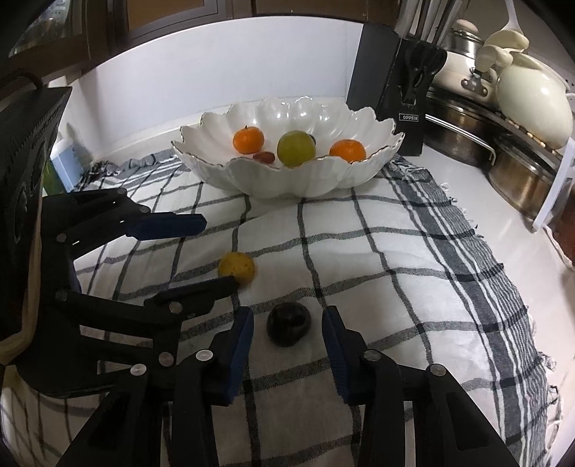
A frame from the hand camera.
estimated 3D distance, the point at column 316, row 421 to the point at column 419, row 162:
37.1 cm
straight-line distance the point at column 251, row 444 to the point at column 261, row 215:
19.1 cm
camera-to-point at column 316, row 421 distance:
9.3 cm
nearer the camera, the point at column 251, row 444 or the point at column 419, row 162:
The point at column 251, row 444
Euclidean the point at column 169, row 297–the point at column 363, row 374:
9.5 cm
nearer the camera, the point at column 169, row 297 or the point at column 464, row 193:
The point at column 169, row 297
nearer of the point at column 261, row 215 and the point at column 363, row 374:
The point at column 363, row 374
